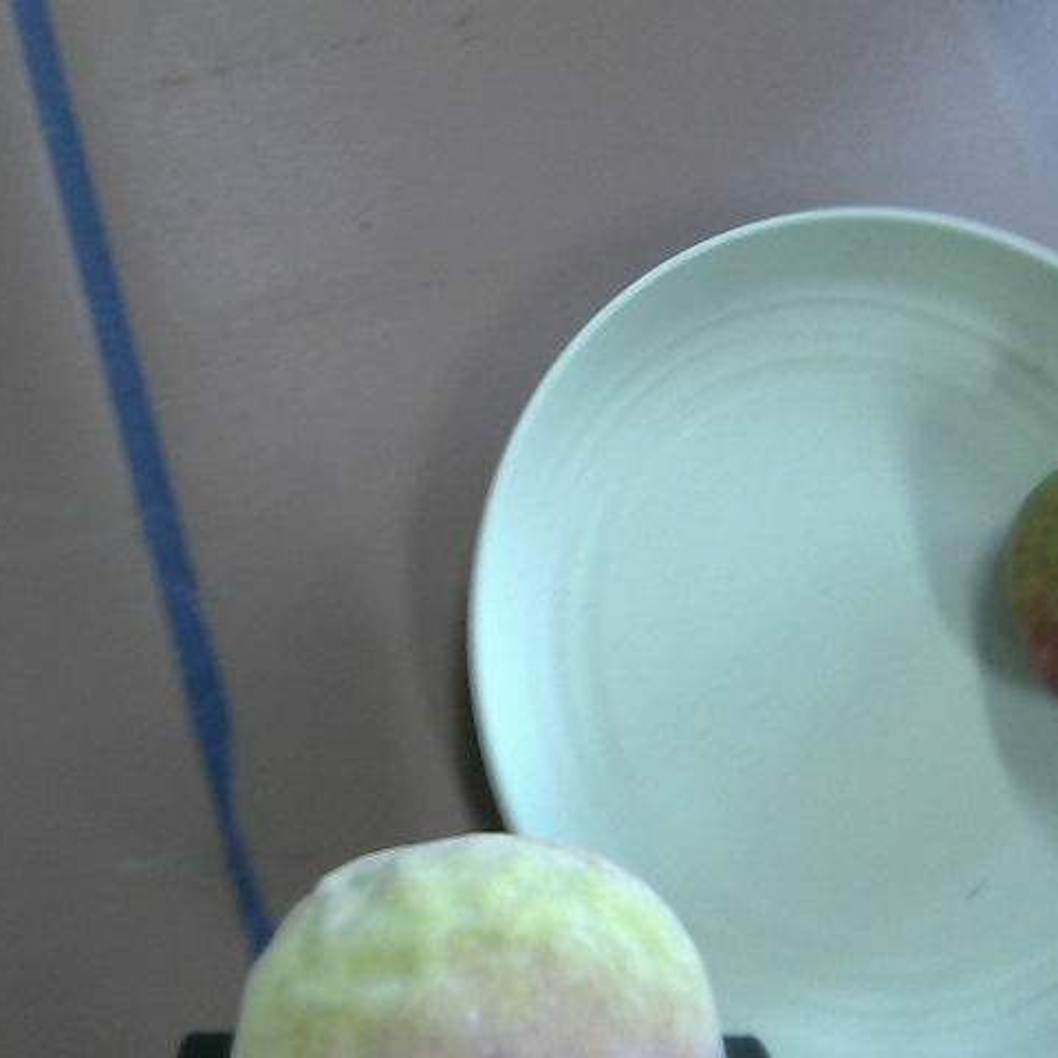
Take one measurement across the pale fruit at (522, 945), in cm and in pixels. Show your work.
True span ~ 5.6 cm
Edges: (272, 945), (693, 945)
Span in pixels = 693 - 272 = 421 px
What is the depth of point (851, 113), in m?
0.320
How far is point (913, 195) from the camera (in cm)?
31.6
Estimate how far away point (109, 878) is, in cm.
25.2
